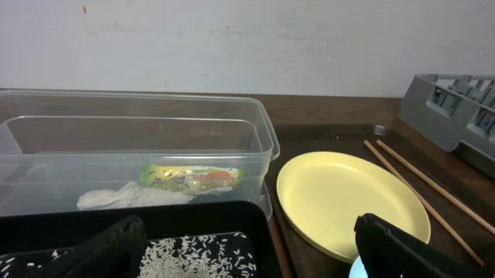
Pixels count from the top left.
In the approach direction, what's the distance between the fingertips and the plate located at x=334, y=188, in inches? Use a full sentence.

The along-axis distance from the fingertips to the plate located at x=334, y=188 works out to 8.4 inches.

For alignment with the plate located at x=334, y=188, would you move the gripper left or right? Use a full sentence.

To line up with the plate located at x=334, y=188, the gripper must shift right.

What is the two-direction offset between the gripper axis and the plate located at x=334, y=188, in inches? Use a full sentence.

The gripper should go 4.7 inches to the right and 5.6 inches down.

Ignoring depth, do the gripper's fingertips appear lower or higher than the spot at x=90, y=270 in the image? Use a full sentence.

In the image, the gripper's fingertips appear higher than the spot at x=90, y=270.

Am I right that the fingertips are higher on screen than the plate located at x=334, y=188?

No.

